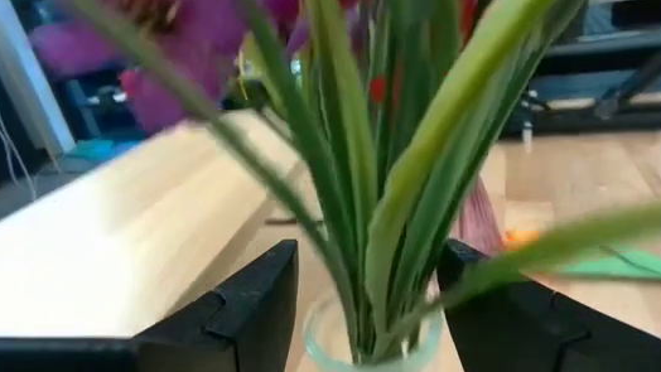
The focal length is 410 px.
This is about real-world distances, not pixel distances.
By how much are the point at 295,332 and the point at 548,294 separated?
291 mm

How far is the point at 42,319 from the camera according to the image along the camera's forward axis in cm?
15.9

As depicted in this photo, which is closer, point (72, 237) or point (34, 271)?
point (34, 271)

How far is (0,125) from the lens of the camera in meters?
3.47

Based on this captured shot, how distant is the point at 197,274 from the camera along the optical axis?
172 mm

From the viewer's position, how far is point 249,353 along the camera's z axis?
0.07m

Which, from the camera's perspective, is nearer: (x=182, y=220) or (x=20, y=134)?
(x=182, y=220)

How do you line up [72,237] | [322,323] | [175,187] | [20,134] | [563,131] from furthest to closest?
1. [20,134]
2. [563,131]
3. [175,187]
4. [72,237]
5. [322,323]

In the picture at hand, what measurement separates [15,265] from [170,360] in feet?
0.73

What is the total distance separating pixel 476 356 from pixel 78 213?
0.855ft

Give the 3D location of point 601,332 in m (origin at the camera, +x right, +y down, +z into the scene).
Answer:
(0.039, 0.021, 0.060)

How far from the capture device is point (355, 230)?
9.2cm

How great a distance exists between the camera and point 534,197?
46.6 cm

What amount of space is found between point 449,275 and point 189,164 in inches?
10.21

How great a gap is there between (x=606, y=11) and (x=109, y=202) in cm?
40.3

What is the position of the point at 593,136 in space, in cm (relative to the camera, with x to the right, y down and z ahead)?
(37.2, -7.0, 58.4)

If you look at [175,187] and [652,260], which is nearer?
[175,187]

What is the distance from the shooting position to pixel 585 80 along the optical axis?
2.727 feet

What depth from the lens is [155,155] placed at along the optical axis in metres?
0.35

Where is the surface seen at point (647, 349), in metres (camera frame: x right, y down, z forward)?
(0.038, 0.020, 0.049)

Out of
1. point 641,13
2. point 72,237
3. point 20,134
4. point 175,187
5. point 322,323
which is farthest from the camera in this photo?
point 20,134

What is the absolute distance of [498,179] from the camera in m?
0.52
